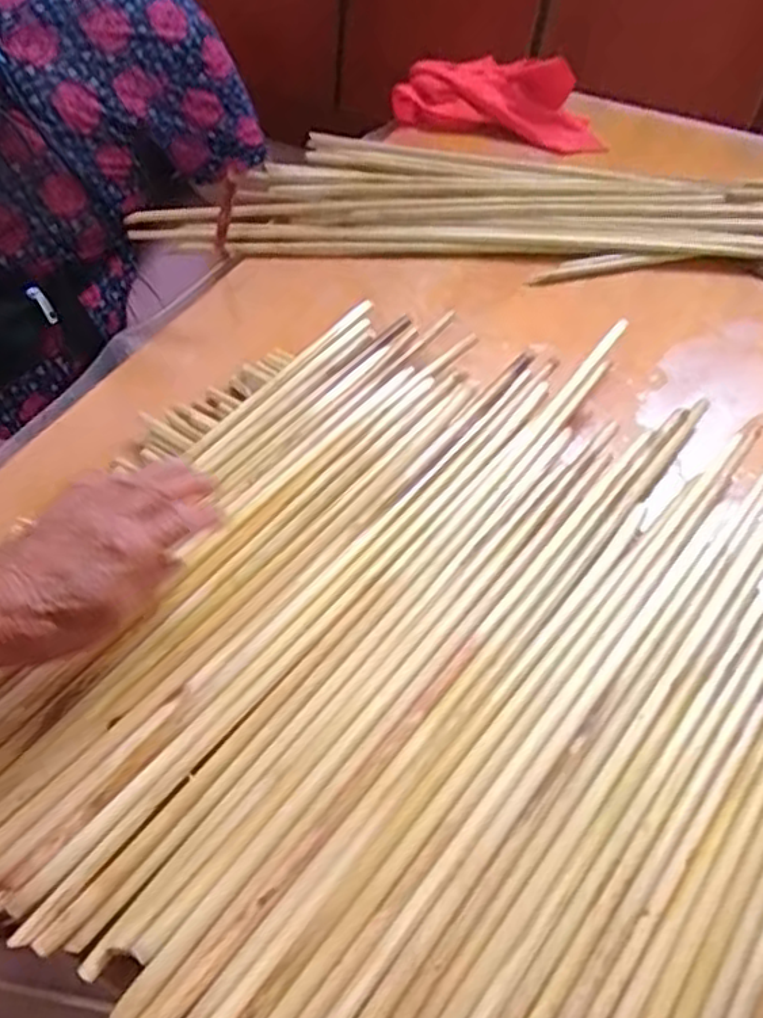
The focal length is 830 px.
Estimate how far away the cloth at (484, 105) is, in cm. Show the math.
Edge pixels: (394, 119), (586, 120)
Physical size ≈ 21.8 cm
Size in pixels = √((586 - 394)² + (120 - 119)²) = 192 px
Distance = focal length · physical size / size in pixels = 830 · 21.8 / 192 = 94.2 cm
